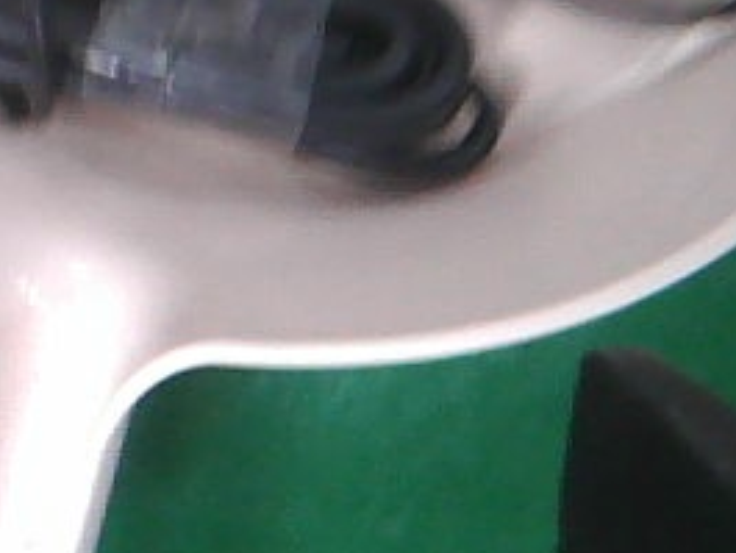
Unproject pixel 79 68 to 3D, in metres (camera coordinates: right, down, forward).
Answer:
(-0.047, -0.034, 0.221)

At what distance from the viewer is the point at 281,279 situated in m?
0.20

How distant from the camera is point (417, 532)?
0.28 m

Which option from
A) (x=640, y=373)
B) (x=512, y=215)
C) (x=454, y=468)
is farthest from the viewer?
(x=454, y=468)

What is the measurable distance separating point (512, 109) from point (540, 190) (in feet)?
0.09

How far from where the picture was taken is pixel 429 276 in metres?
0.20

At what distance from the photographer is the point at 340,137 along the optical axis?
22.3cm

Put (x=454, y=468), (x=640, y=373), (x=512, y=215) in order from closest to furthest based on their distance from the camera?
(x=640, y=373), (x=512, y=215), (x=454, y=468)

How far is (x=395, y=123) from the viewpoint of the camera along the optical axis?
0.22m

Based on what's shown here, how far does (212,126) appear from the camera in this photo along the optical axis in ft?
0.77

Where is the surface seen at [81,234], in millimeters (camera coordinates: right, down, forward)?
(-44, -6, 210)

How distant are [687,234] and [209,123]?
0.09 m

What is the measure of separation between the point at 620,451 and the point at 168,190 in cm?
12.2

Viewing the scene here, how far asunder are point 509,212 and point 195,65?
5.4 centimetres

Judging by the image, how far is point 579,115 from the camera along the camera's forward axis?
23.8 centimetres

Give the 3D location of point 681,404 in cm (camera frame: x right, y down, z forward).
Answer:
(2.3, 0.9, 10.9)

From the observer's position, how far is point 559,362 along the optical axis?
260mm

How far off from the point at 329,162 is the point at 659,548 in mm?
126

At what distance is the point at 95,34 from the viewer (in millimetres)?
218

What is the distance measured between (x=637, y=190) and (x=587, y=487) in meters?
0.09

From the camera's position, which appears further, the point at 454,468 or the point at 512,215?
the point at 454,468

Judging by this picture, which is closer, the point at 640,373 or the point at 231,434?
the point at 640,373
